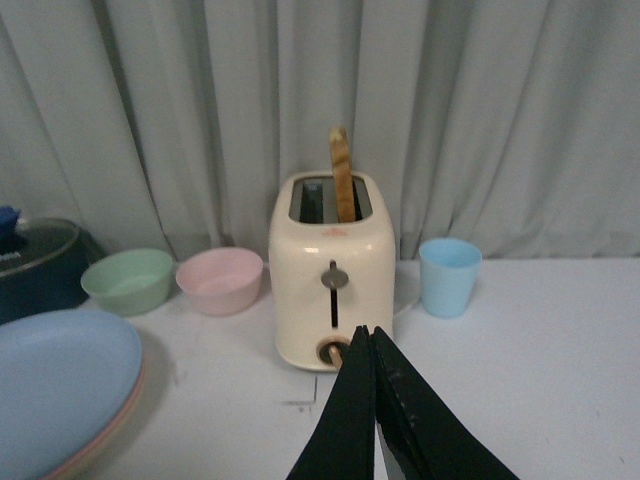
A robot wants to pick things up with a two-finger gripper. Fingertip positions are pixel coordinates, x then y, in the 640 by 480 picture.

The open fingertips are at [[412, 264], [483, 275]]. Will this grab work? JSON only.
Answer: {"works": true}

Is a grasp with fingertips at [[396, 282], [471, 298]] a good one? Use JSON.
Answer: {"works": false, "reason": "slips"}

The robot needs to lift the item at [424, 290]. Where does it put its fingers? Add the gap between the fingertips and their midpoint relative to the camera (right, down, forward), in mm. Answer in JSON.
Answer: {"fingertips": [[411, 264], [484, 276]], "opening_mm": 90, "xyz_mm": [160, 32, 504]}

